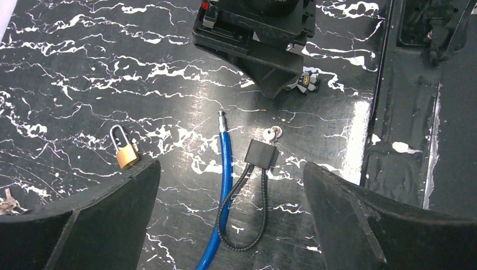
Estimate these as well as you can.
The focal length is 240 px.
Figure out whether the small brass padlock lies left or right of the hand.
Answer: left
